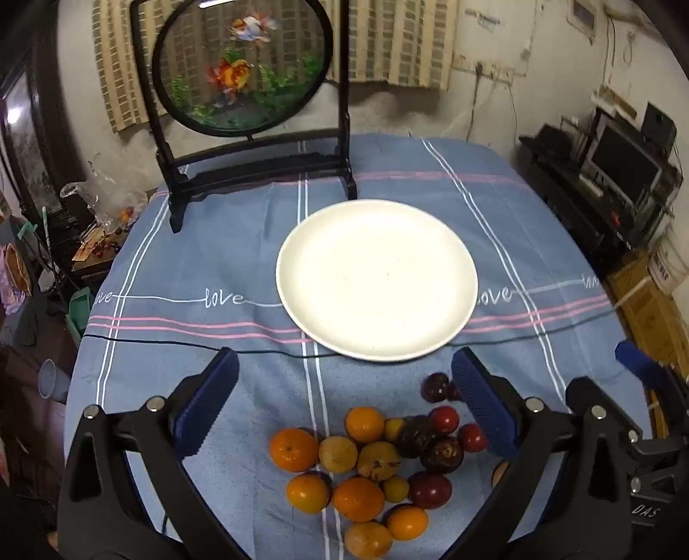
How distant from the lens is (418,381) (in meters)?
0.26

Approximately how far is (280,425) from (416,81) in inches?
42.02

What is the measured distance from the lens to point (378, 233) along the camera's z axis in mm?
389

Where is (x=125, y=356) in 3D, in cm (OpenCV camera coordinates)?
(-29.6, 11.3, 25.4)

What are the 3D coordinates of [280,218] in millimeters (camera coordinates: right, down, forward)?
(-106, -92, 425)

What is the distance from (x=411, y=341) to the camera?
282mm

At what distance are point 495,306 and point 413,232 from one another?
0.528 feet

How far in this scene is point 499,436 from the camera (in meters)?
0.06

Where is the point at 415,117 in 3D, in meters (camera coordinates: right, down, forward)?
(0.313, -0.685, 0.988)

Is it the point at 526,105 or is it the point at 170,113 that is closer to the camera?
the point at 170,113

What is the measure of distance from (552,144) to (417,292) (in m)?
1.15

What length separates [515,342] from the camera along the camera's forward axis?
0.28m

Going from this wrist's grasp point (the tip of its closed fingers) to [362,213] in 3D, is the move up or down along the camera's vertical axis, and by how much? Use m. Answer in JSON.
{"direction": "up", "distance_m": 0.127}

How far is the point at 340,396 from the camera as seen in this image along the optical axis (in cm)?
25.4

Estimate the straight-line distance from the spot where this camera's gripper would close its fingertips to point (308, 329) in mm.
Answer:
142

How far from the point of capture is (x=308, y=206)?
450 millimetres

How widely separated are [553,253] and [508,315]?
189 millimetres

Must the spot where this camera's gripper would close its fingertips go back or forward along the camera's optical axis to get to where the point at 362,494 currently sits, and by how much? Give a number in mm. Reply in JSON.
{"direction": "forward", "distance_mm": 32}

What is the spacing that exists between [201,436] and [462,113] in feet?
4.33

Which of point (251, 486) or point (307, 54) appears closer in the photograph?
point (251, 486)

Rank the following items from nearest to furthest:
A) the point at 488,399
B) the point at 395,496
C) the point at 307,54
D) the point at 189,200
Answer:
1. the point at 488,399
2. the point at 395,496
3. the point at 307,54
4. the point at 189,200

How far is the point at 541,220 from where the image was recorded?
1.380ft

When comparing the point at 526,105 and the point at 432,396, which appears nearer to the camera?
the point at 432,396

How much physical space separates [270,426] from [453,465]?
0.18m

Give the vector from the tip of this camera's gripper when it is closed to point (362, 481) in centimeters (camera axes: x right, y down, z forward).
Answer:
(1.6, 14.5, 4.6)

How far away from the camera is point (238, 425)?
226mm

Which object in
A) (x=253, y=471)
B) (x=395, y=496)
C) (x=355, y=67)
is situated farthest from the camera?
(x=355, y=67)
